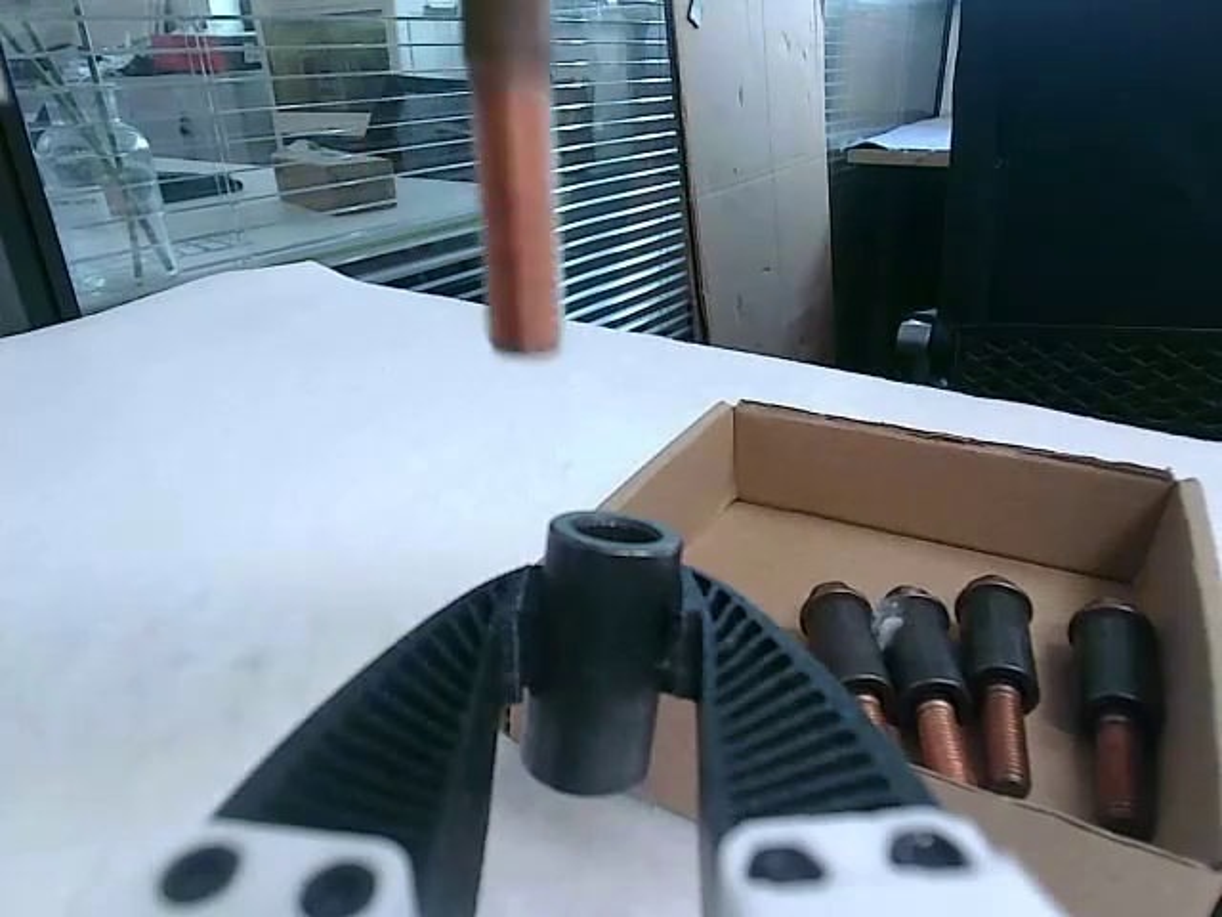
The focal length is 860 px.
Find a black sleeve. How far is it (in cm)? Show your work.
Pixel: (596, 669)
Opposite edges: (586, 796), (621, 517)
Span in pixels = sqrt((621 - 586)**2 + (796 - 517)**2) = 281 px
Physical span ~ 4.0 cm
Depth = focal length * physical span / span in pixels = 860 * 4.0 / 281 = 12.2 cm
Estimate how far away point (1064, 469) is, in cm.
27.0
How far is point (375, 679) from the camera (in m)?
0.100
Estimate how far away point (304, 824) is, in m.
0.079
